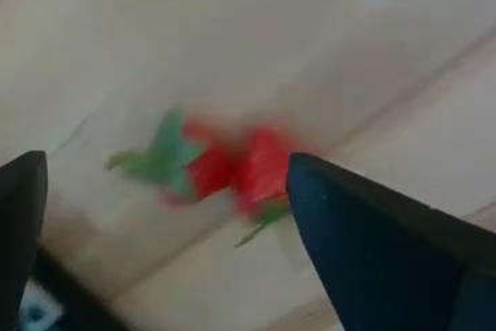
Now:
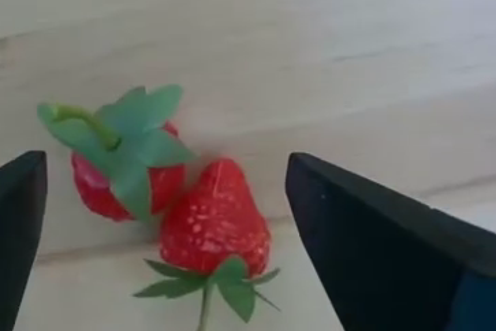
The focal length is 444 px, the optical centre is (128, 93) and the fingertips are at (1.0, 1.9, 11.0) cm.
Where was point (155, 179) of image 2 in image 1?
[196, 170]
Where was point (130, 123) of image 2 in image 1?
[164, 140]
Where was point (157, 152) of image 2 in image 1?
[187, 151]
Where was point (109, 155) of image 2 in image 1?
[160, 169]
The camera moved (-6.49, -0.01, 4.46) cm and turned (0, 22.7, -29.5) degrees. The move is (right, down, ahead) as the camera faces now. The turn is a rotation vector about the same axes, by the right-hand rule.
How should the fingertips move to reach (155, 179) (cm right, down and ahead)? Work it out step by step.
In image 1: (196, 170)
Lens distortion: small
Corrected for the turn = (196, 170) rotated by (0, -22.7, 29.5) degrees = (-24, 151)
Parallax in x = -24 - 155 = -179 px
Pixels from centre = -24 - 128 = -152 px
Depth = (focal length · move right - pixels from centre · move ahead) / parallax = (444 · (-6.49) - (-152) · 4.46) / (-179) = (-2881.56 - (-677.92)) / (-179) = -2203.64 / (-179) = 12.3 cm
Right of the camera = (x - centre x) · depth / focal length = (155 - 128) · 12.3 / 444 = 0.7 cm
Down from the camera = (y - centre y) · depth / focal length = (179 - 93) · 12.3 / 444 = 2.4 cm
From the fingertips = (right, down, depth) - fingertips = (0.7, 2.4, 12.3) - (1.0, 1.9, 11.0) = (-0.3, 0.5, 1.3) cm
Is that point where the fingertips would close? maybe
